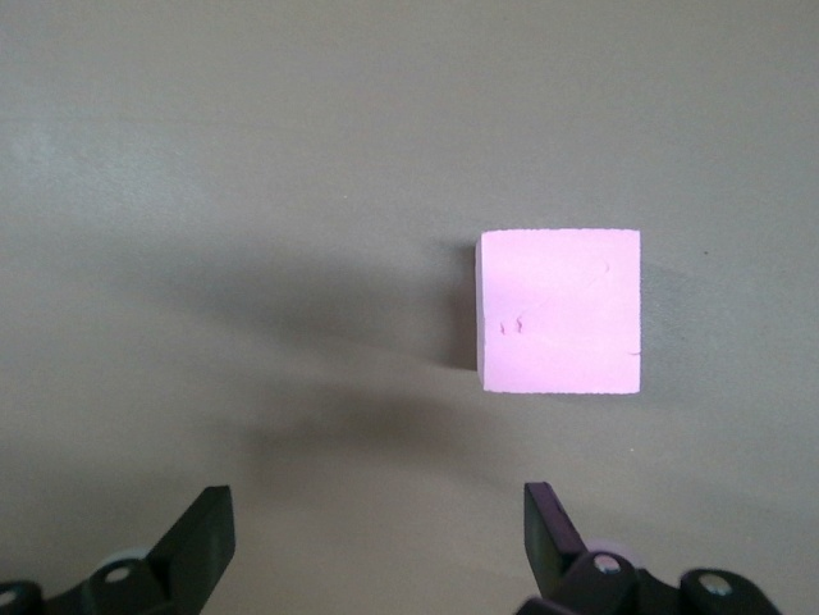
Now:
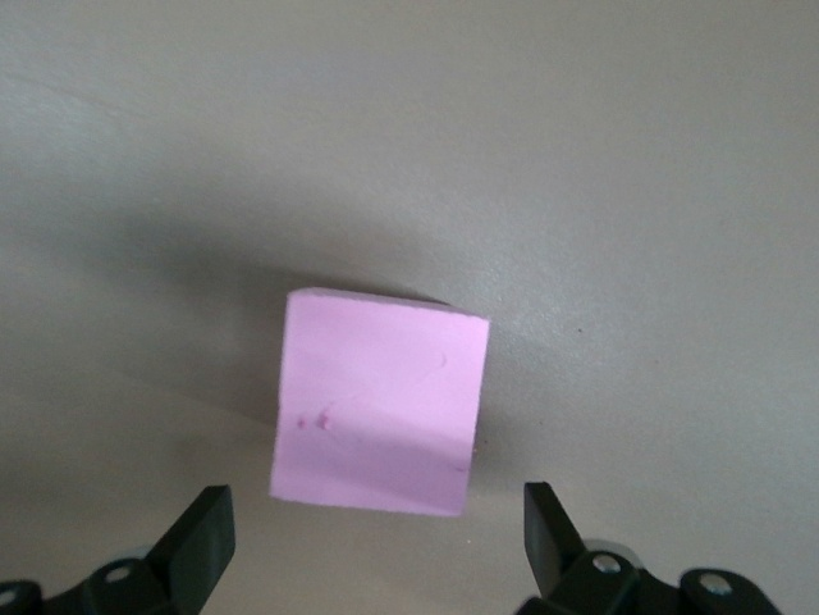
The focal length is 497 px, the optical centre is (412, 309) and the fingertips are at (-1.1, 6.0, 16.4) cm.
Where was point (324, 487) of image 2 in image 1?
[526, 378]
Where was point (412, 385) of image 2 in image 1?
[585, 289]
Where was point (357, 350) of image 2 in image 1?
[538, 268]
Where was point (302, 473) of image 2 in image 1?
[507, 368]
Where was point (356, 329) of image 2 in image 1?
[534, 252]
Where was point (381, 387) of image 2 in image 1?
[561, 295]
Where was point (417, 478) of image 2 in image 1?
[599, 364]
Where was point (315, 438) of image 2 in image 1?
[514, 340]
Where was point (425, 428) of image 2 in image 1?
[600, 323]
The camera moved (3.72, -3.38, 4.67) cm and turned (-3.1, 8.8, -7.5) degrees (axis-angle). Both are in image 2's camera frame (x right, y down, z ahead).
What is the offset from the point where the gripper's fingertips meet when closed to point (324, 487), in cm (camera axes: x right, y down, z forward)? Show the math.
Match in image 1: (526, 378)
Lens distortion: small
Corrected for the turn = (526, 378) rotated by (3.1, -8.8, 7.5) degrees = (440, 359)
Disparity in y = 359 − 487 = -128 px
Pixels from centre = 359 − 309 = 50 px
Depth = (focal length × move down − pixels from centre × move ahead) / disparity = (497 × (-3.38) − 50 × 4.67) / (-128) = (-1679.86 − 233.5) / (-128) = -1913.36 / (-128) = 14.9 cm
Right of the camera = (x − centre x) × depth / focal length = (324 − 412) × 14.9 / 497 = -2.6 cm
Down from the camera = (y − centre y) × depth / focal length = (487 − 309) × 14.9 / 497 = 5.3 cm
Offset = (right, down, depth) − fingertips = (-2.6, 5.3, 14.9) − (-1.1, 6.0, 16.4) = (-1.5, -0.7, -1.5) cm
Between the fingers? yes
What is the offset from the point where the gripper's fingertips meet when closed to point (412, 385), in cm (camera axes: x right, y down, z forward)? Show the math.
Match in image 1: (585, 289)
Lens distortion: small
Corrected for the turn = (585, 289) rotated by (3.1, -8.8, 7.5) degrees = (506, 280)
Disparity in y = 280 − 385 = -105 px
Pixels from centre = 280 − 309 = -29 px
Depth = (focal length × move down − pixels from centre × move ahead) / disparity = (497 × (-3.38) − (-29) × 4.67) / (-105) = (-1679.86 − (-135.43)) / (-105) = -1544.43 / (-105) = 14.7 cm
Right of the camera = (x − centre x) × depth / focal length = (412 − 412) × 14.7 / 497 = 0.0 cm
Down from the camera = (y − centre y) × depth / focal length = (385 − 309) × 14.7 / 497 = 2.2 cm
Offset = (right, down, depth) − fingertips = (0.0, 2.2, 14.7) − (-1.1, 6.0, 16.4) = (1.1, -3.8, -1.7) cm
Between the fingers? no
